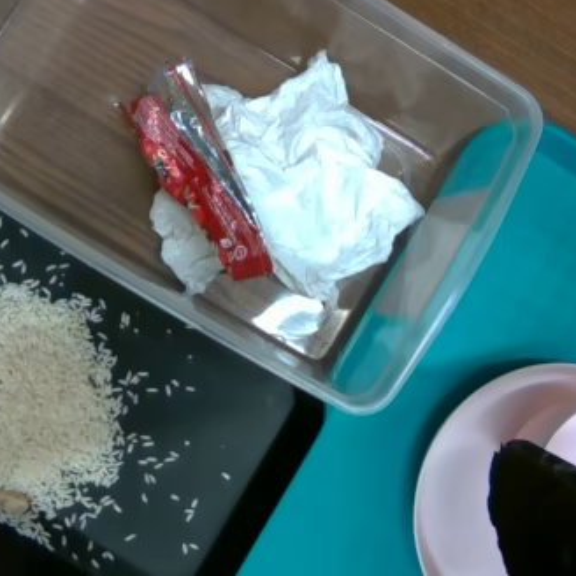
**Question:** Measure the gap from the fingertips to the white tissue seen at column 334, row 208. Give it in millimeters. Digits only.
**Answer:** 270

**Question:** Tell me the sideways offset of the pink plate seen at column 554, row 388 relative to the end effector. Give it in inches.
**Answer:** right: 8.4

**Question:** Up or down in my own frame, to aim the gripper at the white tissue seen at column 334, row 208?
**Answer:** down

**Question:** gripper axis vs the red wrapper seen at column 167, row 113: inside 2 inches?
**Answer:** yes

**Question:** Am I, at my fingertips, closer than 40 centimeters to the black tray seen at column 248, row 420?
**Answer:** yes

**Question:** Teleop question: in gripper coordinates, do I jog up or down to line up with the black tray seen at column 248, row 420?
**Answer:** down

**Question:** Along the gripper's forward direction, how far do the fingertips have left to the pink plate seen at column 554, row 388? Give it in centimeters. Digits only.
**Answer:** 22.0

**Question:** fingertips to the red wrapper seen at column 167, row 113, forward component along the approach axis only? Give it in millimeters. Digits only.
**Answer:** 256

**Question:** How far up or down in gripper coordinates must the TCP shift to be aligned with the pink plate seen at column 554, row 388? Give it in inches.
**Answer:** down: 6.3

